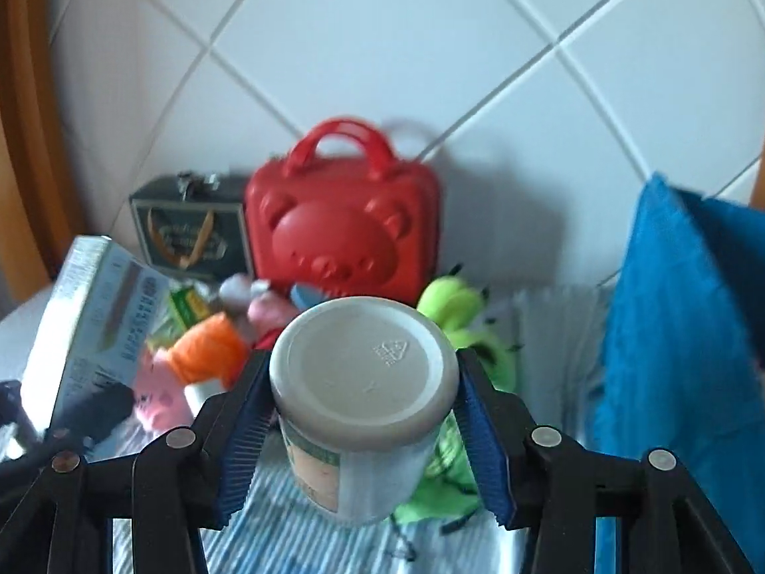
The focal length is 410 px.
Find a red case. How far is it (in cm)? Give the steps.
Position in the image: (346, 226)
Opposite edges: (245, 197), (438, 217)
Span in pixels = √((438 − 245)² + (217 − 197)²) = 194 px
Actual span ≈ 28.4 cm
Distance from the camera = focal length × actual span / span in pixels = 410 × 28.4 / 194 = 60.0 cm
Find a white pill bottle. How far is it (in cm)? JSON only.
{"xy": [365, 376], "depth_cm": 9.8}
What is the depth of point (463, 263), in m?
0.739
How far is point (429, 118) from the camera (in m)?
0.629
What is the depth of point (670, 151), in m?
0.548
